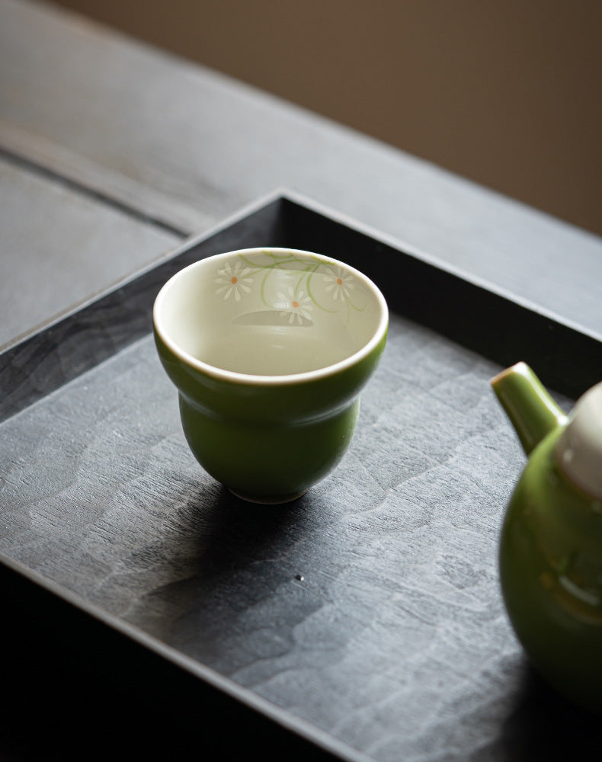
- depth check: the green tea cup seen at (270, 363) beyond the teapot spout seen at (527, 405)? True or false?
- true
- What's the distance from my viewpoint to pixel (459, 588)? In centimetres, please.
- 43.0 centimetres
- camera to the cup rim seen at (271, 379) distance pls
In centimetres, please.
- 40.4 centimetres
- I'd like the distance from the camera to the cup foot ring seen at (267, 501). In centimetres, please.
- 45.2 centimetres
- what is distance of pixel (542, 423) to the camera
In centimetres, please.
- 39.5 centimetres
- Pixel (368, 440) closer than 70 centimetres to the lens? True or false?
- true
